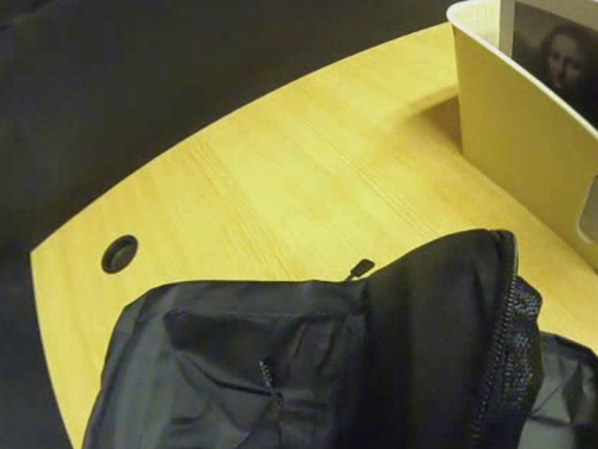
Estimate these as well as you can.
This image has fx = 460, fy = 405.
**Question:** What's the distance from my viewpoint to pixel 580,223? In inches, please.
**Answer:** approx. 13.0 inches

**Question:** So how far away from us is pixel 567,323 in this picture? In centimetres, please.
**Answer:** approx. 31.4 centimetres

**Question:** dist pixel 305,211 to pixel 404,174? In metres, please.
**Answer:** approx. 0.117 metres

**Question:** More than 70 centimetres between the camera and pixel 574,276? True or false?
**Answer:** false

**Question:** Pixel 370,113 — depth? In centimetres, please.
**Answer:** approx. 56.7 centimetres

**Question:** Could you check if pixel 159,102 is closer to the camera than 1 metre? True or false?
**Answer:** true

